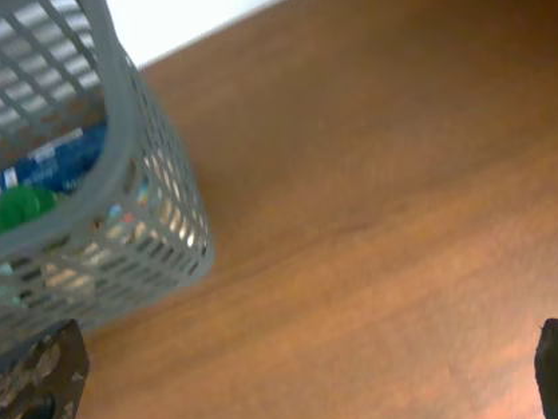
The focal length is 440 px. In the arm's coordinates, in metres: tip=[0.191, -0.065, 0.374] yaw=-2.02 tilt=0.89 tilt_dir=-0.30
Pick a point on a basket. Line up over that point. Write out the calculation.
Basket: pixel (158, 198)
Spot straight below the gripper: (383, 379)
Gap right in the picture ≈ -0.167 m
Gap up in the picture ≈ 0.130 m
Picture right, in the arm's axes = (cos(yaw), sin(yaw)) = (cos(-2.02), sin(-2.02)) = (-0.434, -0.901)
Picture up, in the arm's axes = (-sin(yaw), cos(yaw)) = (0.901, -0.434)
Move = gap right × picture right + gap up × picture up = -0.167 × (-0.434, -0.901) + 0.130 × (0.901, -0.434) = (0.190, 0.094) m
New position = tip + move = (0.191, -0.065) + (0.190, 0.094) = (0.381, 0.029) m
Distance to move = √(0.190² + 0.094²) = 0.212 m
Lined up before moving (within 0.02 m)? 0.212 ≥ 0.02, so no
